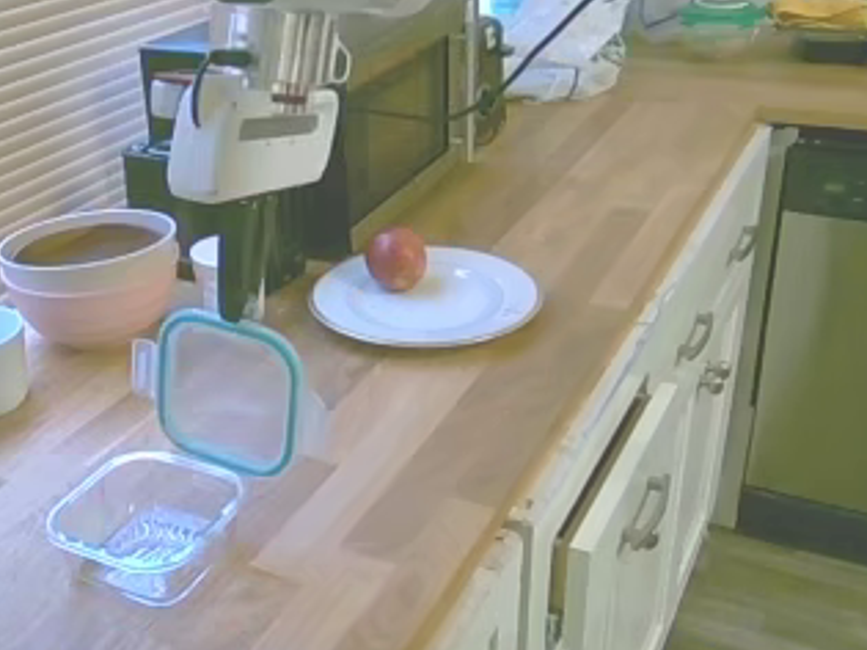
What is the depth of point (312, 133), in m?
0.828
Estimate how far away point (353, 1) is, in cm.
65.6
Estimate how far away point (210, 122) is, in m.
0.693
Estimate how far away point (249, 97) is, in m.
0.717
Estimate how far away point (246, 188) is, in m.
0.745
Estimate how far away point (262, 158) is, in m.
0.757
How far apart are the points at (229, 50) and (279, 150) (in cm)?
8.1
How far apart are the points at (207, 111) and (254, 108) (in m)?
0.046
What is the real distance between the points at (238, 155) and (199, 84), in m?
0.059
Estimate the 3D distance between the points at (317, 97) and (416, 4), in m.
0.135
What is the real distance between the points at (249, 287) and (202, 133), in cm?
14.6
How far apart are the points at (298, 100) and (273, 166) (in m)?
0.050
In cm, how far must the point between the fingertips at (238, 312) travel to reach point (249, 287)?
2.8
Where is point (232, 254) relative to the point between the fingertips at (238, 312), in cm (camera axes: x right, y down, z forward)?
-0.3, -4.2, -2.5
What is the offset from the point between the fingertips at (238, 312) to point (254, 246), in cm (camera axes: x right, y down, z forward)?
1.3, -4.8, -2.7
